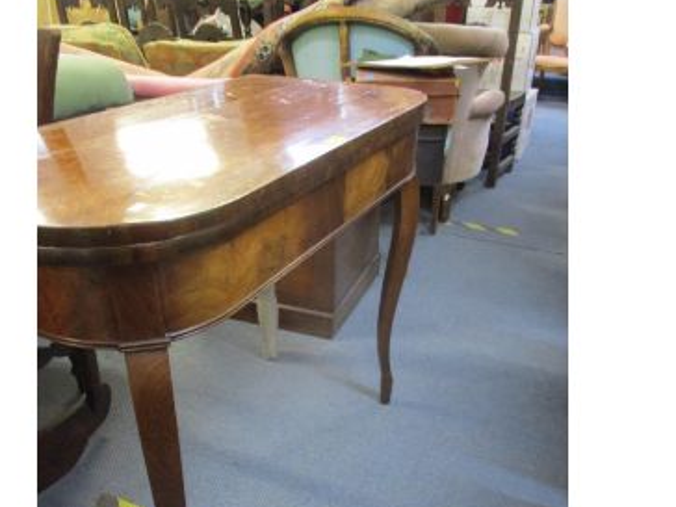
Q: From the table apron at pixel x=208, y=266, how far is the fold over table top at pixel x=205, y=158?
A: 26 cm
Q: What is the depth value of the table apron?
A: 122 cm
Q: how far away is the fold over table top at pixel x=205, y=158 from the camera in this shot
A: 137 cm
